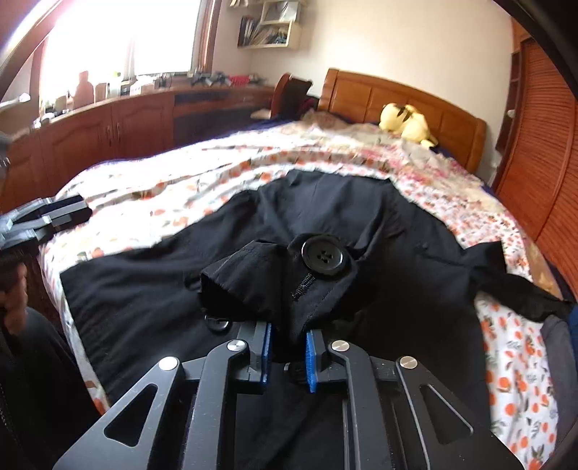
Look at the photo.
**What's the camera's distance to the point at [322, 186]?
A) 23.7 centimeters
B) 12.4 centimeters
C) 6.5 centimeters
D) 45.2 centimeters**
D

**Is the point at [234, 355] further back in the scene than the point at [197, 174]?
A) No
B) Yes**
A

**I'd like to know the distance between the point at [287, 439] and the point at [304, 323].
A) 2.8 centimeters
B) 12.5 centimeters
C) 1.3 centimeters
D) 5.9 centimeters**
B

**Could you work out the distance between the point at [197, 174] and the point at [112, 350]?
A) 12.2 centimeters
B) 46.0 centimeters
C) 23.7 centimeters**
B

**Which sits closer to the camera, the point at [287, 439] or the point at [304, 323], in this frame?
A) the point at [304, 323]
B) the point at [287, 439]**
A

**Which one is more distant from the lens: the point at [110, 249] or the point at [112, 350]?
A) the point at [110, 249]
B) the point at [112, 350]**
A

